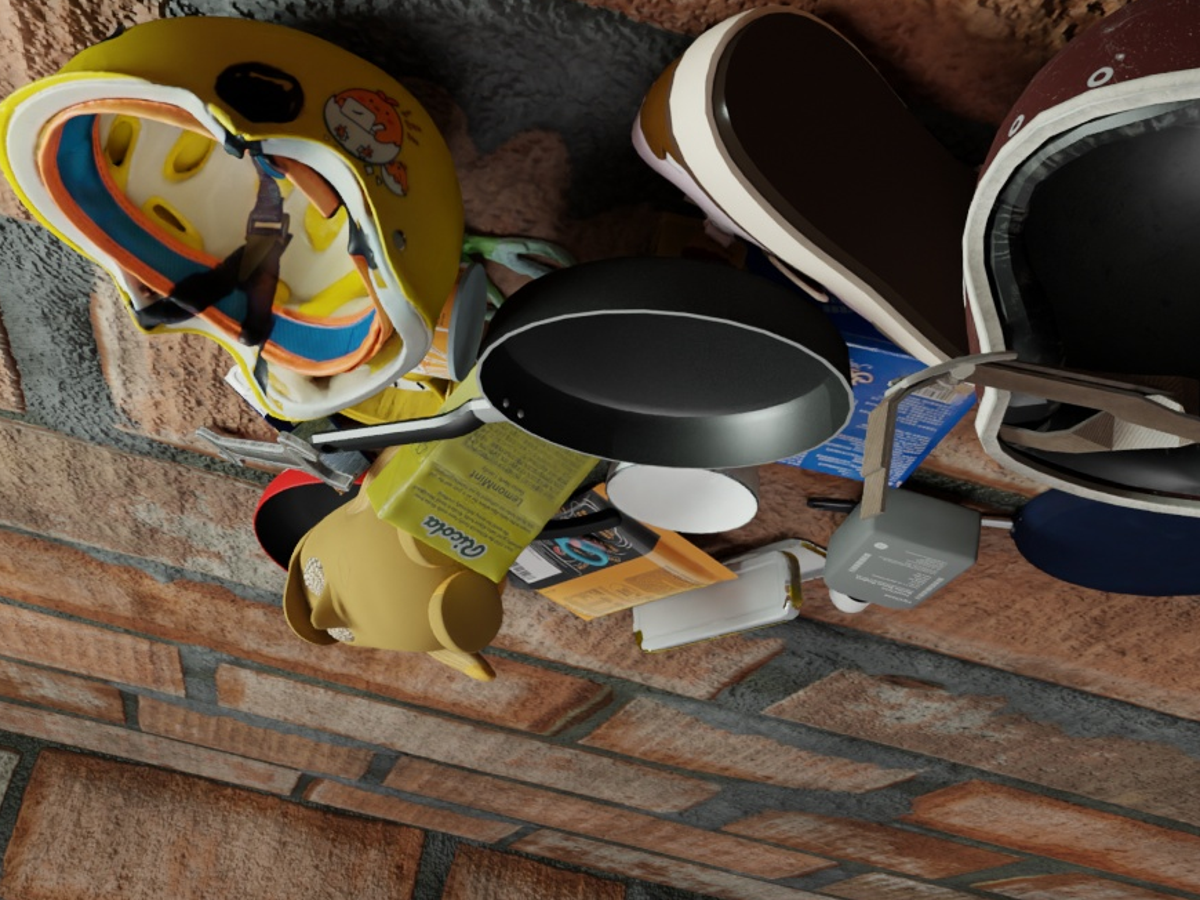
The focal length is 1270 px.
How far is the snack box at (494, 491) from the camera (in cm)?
88.6
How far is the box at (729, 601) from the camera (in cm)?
115.7
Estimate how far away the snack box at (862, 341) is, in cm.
78.5
